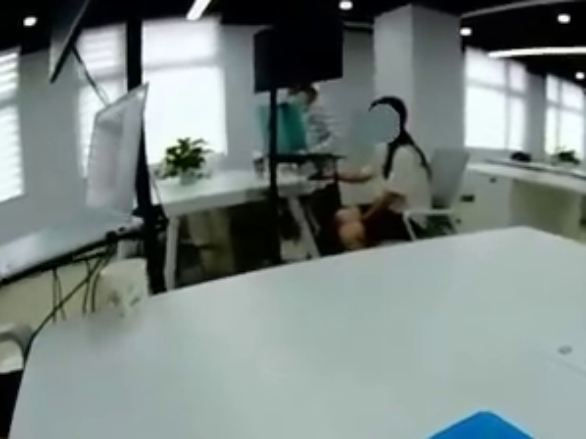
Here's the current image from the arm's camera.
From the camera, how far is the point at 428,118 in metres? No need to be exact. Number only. 3.9
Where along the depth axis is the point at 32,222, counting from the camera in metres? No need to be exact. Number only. 3.8
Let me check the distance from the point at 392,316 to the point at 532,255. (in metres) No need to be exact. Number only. 0.4
